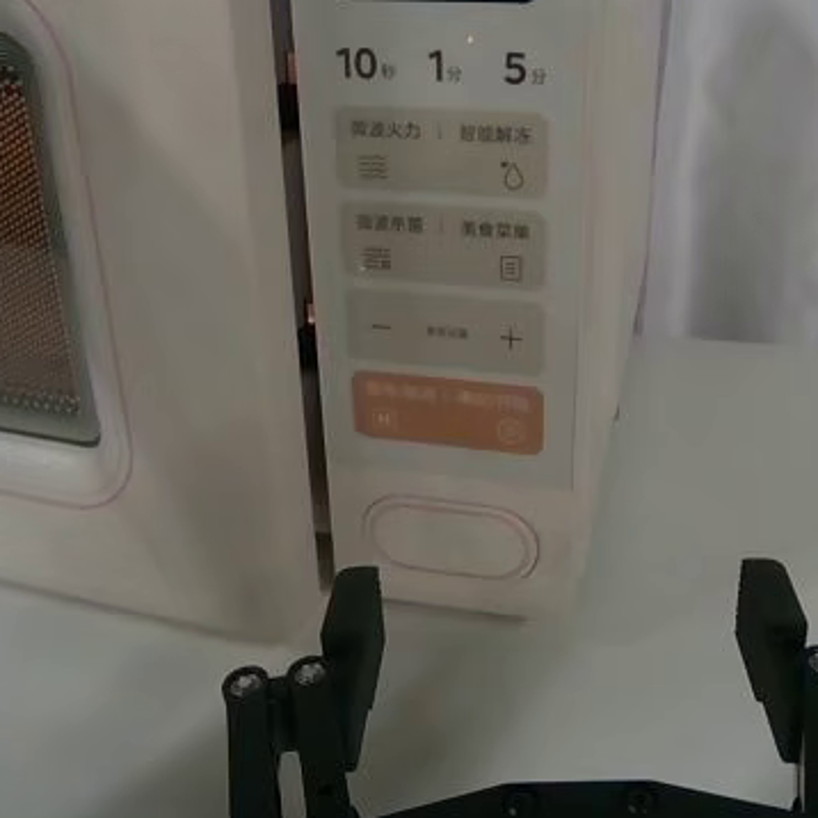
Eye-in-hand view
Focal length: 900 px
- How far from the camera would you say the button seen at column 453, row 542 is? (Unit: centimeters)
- 29.0 cm
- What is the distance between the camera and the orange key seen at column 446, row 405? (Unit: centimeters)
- 27.1 cm
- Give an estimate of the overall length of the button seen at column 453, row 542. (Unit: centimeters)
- 5.7 cm
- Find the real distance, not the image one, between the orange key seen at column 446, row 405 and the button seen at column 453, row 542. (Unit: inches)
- 2.0 in
